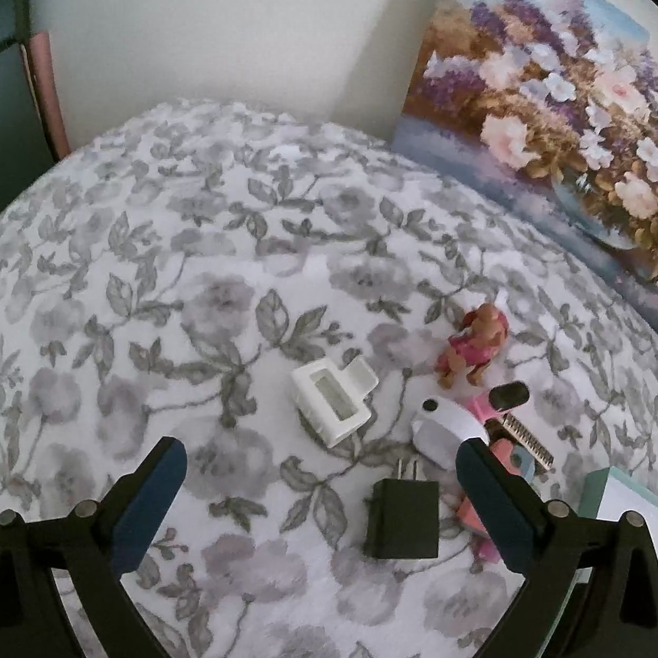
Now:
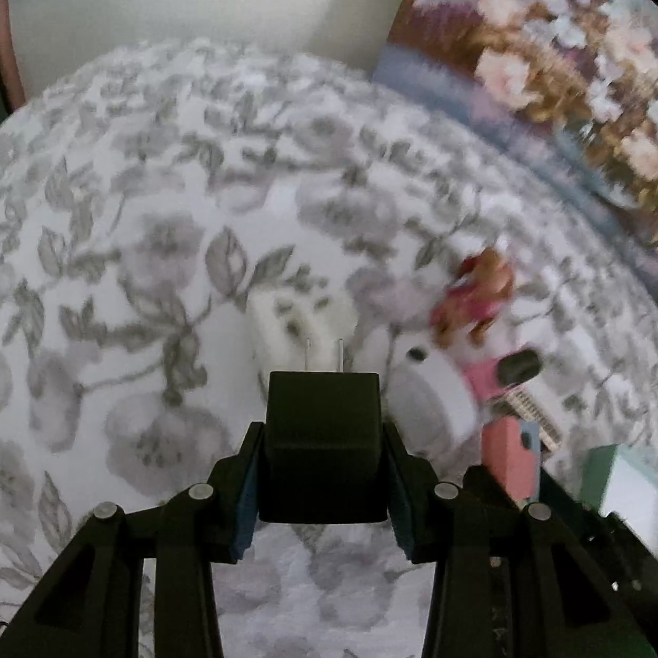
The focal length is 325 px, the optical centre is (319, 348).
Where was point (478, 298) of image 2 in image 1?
[474, 345]
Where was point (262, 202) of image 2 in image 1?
[301, 267]
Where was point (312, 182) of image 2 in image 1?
[341, 250]
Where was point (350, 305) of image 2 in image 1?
[371, 352]
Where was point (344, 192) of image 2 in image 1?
[367, 260]
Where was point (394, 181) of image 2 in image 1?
[409, 248]
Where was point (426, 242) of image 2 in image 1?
[436, 300]
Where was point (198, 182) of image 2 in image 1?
[247, 248]
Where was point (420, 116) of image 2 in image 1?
[433, 183]
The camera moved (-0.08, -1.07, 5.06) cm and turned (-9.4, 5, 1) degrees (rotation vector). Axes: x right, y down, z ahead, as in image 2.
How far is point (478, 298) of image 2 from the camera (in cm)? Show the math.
In image 1: (474, 345)
Lens distortion: too large to triangulate
Depth ≈ 18.4 cm
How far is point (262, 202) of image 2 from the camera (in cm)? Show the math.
In image 1: (301, 267)
Lens distortion: too large to triangulate
Depth ≈ 21.4 cm
